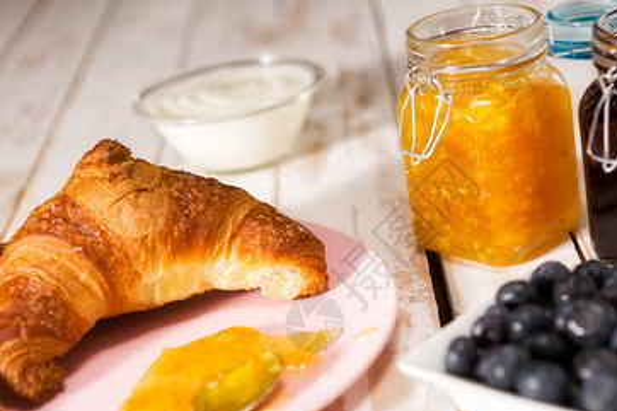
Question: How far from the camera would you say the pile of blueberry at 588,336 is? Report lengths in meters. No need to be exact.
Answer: 0.40 meters

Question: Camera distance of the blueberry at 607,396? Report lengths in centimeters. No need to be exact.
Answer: 38 centimeters

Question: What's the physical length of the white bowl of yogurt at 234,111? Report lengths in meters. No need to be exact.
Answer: 0.08 meters

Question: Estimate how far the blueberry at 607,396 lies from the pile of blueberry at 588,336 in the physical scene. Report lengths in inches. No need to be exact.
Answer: 1 inch

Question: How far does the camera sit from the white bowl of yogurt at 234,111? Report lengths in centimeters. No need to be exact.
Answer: 62 centimeters

